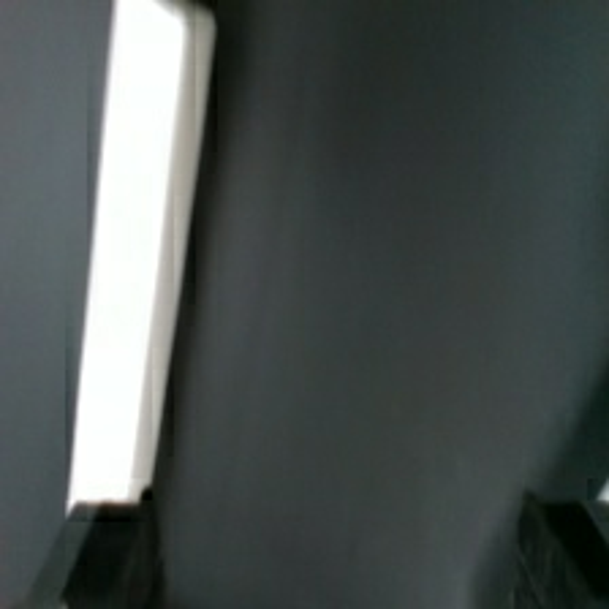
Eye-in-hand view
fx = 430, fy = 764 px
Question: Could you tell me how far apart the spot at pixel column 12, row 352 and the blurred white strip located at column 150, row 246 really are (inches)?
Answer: About 3.6 in apart.

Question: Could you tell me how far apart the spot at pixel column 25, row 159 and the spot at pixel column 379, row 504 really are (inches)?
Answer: About 6.4 in apart.

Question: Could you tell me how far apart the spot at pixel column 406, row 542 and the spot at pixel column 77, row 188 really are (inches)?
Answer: About 6.2 in apart.

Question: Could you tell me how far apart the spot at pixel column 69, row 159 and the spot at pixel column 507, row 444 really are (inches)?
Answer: About 7.2 in apart.

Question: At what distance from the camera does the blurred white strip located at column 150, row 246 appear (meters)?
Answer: It's roughly 0.137 m from the lens.

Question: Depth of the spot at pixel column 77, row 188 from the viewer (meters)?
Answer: 0.167 m from the camera.

